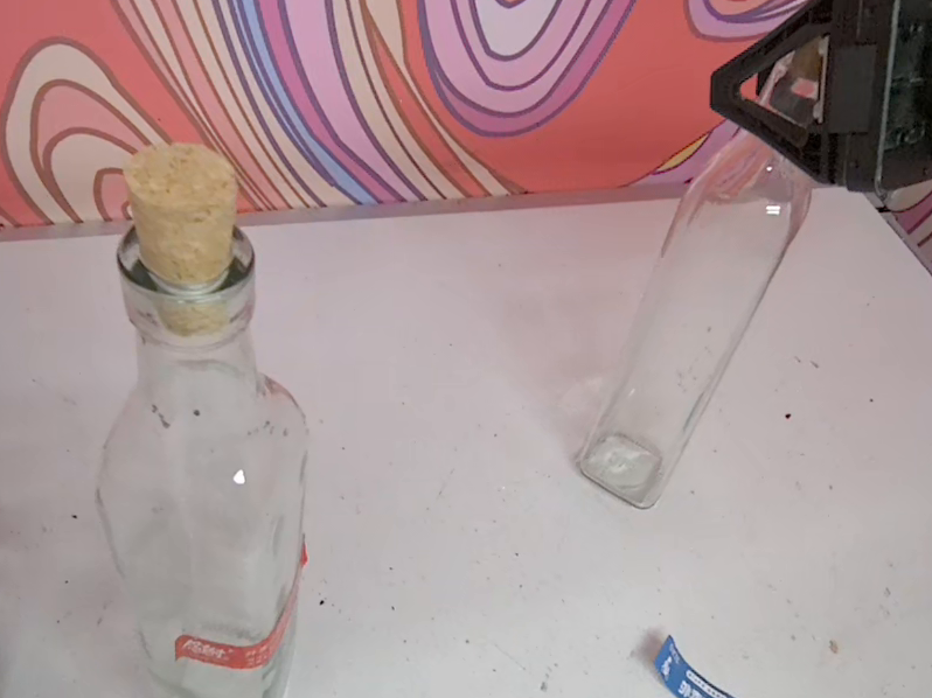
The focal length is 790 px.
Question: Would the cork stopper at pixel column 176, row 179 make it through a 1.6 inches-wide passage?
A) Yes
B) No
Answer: A

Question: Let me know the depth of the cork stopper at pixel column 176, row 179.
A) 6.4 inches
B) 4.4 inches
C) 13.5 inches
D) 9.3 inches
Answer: A

